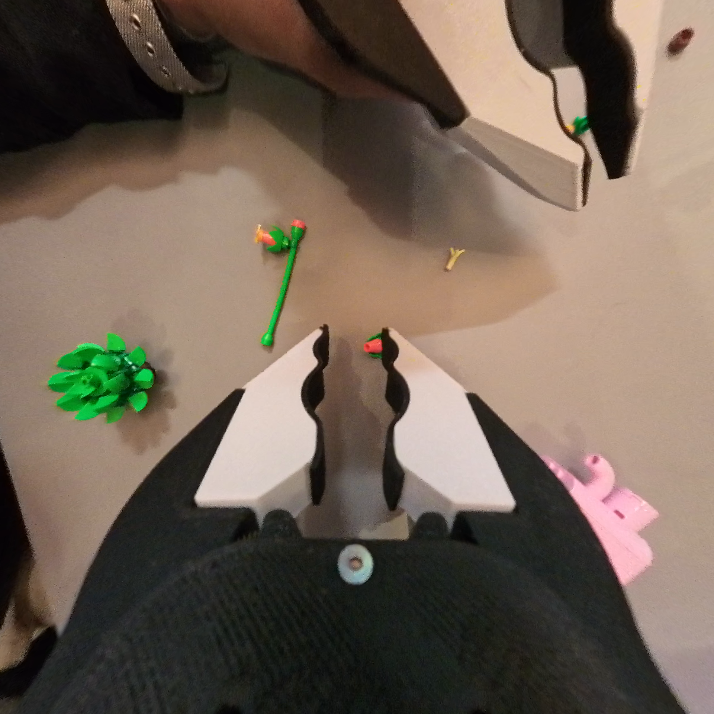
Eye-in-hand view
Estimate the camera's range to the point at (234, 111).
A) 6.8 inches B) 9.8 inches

A

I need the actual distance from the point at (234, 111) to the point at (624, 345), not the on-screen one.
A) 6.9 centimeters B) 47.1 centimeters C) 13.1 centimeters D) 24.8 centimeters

D

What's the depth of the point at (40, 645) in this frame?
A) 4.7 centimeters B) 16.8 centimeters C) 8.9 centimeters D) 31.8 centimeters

D

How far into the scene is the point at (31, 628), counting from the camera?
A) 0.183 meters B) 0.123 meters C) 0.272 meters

C

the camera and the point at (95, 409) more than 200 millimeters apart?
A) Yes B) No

B

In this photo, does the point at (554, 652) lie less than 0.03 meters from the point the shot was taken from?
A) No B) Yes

A

